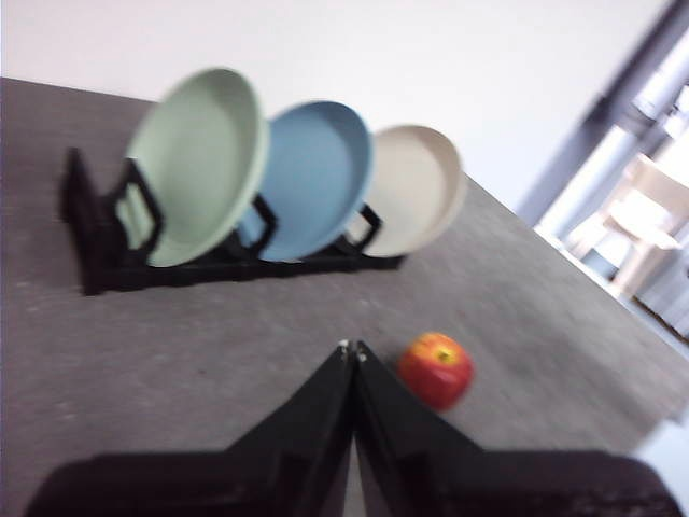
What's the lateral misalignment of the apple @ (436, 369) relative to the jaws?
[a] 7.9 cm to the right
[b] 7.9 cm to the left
a
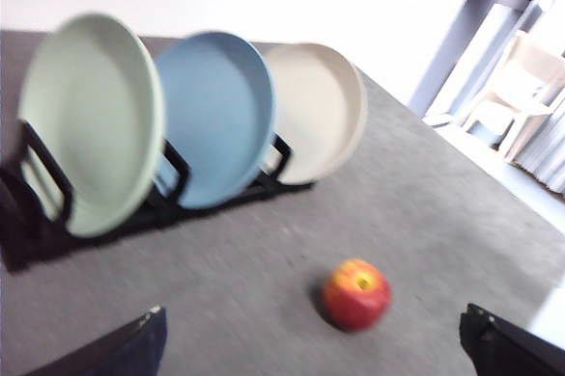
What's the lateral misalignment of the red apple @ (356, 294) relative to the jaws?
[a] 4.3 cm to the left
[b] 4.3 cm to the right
b
